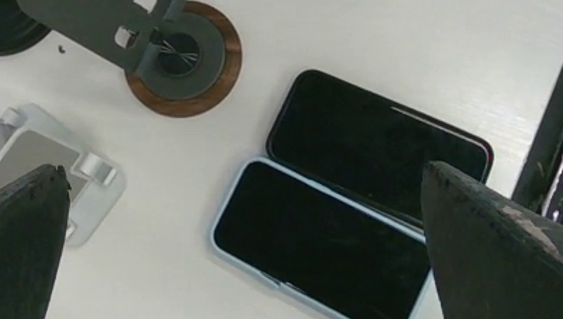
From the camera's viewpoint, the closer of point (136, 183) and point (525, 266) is point (525, 266).
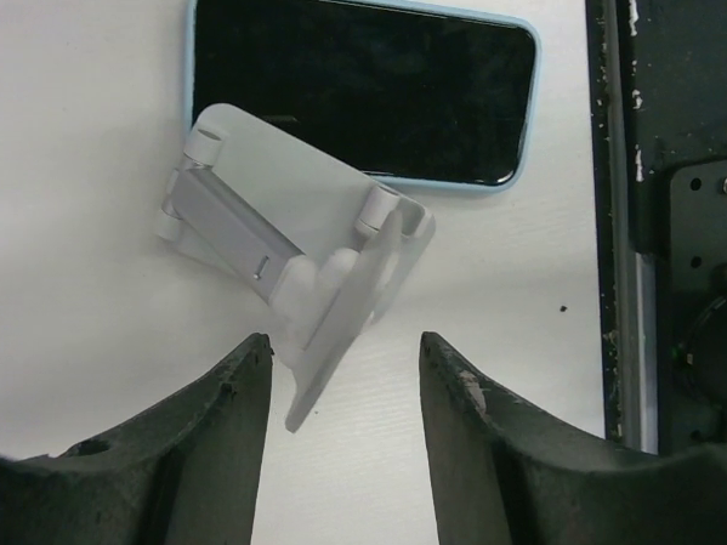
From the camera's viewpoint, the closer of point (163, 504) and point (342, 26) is point (163, 504).
